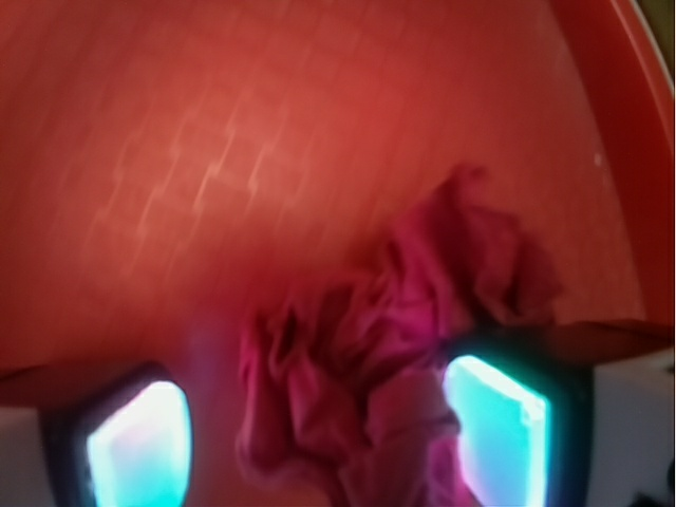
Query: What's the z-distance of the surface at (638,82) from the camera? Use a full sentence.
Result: From the lens, the surface at (638,82) is about 7.9 cm away.
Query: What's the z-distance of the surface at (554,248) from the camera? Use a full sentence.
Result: From the lens, the surface at (554,248) is about 9.0 cm away.
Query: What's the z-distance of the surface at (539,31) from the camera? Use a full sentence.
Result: From the lens, the surface at (539,31) is about 8.8 cm away.
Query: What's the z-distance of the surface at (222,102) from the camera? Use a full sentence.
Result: From the lens, the surface at (222,102) is about 7.6 cm away.
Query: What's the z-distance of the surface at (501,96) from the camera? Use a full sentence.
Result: From the lens, the surface at (501,96) is about 8.7 cm away.
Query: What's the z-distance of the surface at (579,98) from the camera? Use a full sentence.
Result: From the lens, the surface at (579,98) is about 9.1 cm away.
